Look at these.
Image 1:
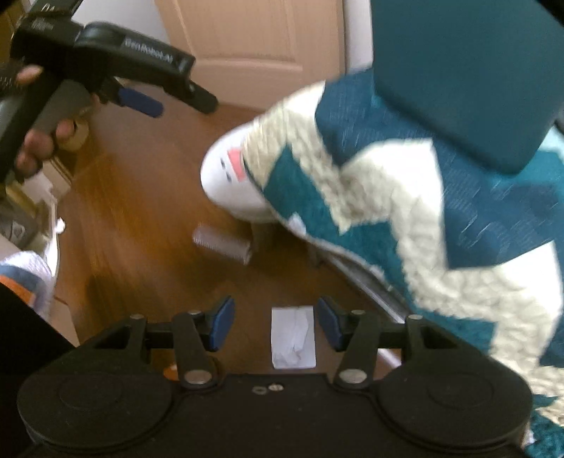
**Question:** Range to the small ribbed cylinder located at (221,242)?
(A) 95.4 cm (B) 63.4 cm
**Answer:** B

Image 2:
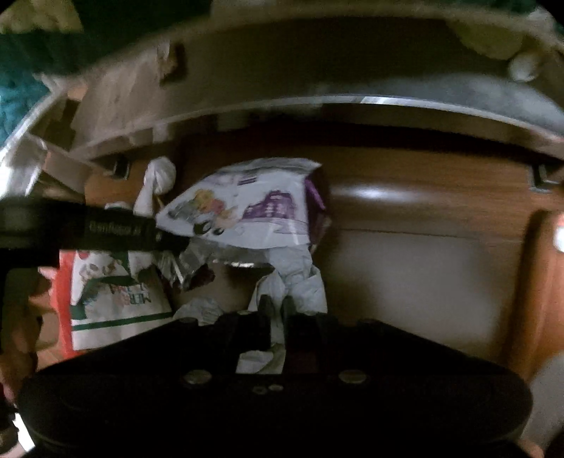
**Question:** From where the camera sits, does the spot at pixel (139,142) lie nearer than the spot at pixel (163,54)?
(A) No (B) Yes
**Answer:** A

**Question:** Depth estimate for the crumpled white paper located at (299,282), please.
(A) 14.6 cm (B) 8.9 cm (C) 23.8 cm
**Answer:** A

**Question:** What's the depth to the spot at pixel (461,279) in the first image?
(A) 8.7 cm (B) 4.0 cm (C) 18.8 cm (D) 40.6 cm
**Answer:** C

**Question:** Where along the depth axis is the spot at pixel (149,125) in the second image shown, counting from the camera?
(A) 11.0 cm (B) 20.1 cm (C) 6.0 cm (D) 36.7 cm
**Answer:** B

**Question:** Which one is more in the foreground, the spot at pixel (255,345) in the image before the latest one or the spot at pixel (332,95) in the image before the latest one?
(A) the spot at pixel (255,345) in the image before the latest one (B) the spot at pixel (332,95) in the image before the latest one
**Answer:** B

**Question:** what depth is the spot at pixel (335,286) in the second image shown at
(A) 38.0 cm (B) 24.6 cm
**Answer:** B

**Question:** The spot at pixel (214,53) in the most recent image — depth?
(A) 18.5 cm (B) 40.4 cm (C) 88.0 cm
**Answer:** A

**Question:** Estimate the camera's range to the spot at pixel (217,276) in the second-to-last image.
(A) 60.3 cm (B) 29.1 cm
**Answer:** A

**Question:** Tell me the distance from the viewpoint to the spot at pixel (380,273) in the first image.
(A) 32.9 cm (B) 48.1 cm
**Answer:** A

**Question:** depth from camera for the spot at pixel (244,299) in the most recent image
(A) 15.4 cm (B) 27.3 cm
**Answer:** B

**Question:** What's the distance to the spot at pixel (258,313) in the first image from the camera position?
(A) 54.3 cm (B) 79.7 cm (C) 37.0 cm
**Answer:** A

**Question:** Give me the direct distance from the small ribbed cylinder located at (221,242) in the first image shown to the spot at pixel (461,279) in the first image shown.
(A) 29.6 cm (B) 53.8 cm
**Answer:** B

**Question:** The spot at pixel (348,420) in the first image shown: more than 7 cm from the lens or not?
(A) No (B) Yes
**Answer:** A

